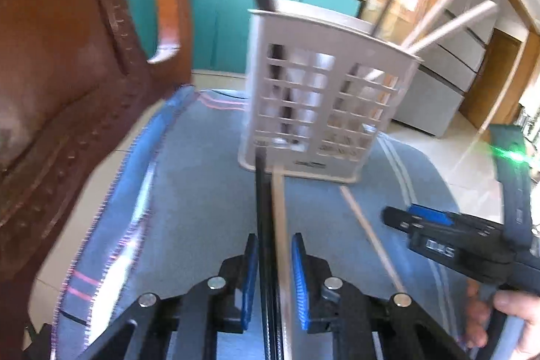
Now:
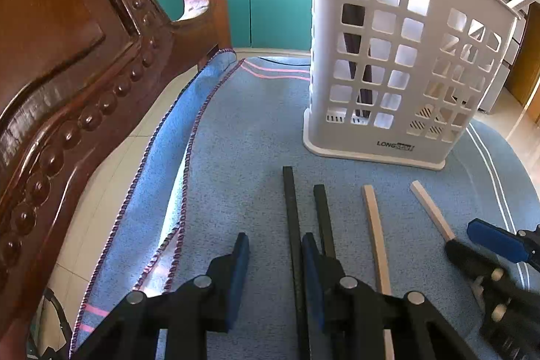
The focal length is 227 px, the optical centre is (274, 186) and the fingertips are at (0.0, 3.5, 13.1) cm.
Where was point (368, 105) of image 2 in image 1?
[286, 134]
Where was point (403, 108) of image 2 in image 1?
[314, 136]
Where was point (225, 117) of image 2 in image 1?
[182, 139]
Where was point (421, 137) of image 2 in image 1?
[331, 157]
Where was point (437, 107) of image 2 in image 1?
[341, 134]
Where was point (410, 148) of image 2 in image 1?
[322, 166]
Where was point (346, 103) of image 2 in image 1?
[269, 133]
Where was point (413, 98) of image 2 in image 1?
[320, 128]
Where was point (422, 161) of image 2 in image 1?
[334, 176]
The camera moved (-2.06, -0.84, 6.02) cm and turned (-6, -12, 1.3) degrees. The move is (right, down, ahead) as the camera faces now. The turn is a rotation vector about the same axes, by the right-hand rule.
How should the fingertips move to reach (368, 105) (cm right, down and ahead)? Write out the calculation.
Same point in image 1: (286, 134)
Lens distortion: too large to triangulate
Estimated depth ≈ 13.8 cm
Right of the camera ≈ 6.4 cm
Down from the camera ≈ -5.5 cm
From the fingertips = (right, down, depth) - fingertips = (6.4, -5.5, 13.8) - (0.0, 3.5, 13.1) = (6.4, -9.0, 0.7) cm
Between the fingers? no
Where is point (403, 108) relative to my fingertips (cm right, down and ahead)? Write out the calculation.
Same point in image 1: (314, 136)
Lens distortion: too large to triangulate
Estimated depth ≈ 13.2 cm
Right of the camera ≈ 9.0 cm
Down from the camera ≈ -5.4 cm
From the fingertips = (right, down, depth) - fingertips = (9.0, -5.4, 13.2) - (0.0, 3.5, 13.1) = (9.0, -8.9, 0.1) cm
Between the fingers? no
